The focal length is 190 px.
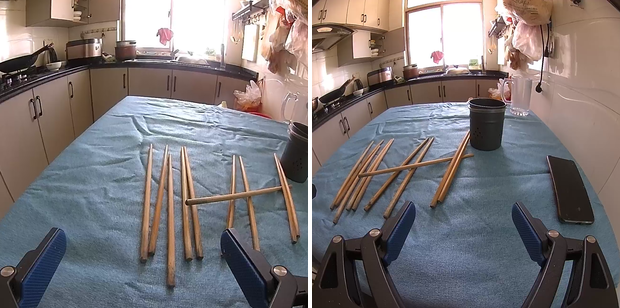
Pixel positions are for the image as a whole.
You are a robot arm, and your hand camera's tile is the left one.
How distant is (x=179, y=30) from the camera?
5.870 ft

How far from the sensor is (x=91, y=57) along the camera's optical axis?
151.2 centimetres

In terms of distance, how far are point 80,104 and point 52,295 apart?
5.200ft

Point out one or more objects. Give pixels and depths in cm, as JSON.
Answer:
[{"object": "blue tablecloth", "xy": [89, 192], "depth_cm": 25.7}, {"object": "dark grey utensil holder", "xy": [301, 153], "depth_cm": 29.1}]

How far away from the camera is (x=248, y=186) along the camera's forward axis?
28.6cm

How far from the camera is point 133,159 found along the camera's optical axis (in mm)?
337

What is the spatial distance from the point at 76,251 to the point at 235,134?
1.478 ft

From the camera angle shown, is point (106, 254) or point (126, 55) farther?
point (126, 55)

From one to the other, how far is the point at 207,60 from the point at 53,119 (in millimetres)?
1614

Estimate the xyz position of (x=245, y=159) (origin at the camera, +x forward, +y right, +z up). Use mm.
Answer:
(369, 189, -9)

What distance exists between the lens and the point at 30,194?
24.1 cm

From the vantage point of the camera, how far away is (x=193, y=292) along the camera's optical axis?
0.143 m

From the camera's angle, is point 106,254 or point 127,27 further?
point 127,27

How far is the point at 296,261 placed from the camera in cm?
16.7

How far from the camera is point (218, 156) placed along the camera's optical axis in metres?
0.368

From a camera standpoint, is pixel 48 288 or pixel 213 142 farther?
pixel 213 142

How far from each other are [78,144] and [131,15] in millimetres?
2113

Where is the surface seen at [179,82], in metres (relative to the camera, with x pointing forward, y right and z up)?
(1.517, 0.214, 0.591)
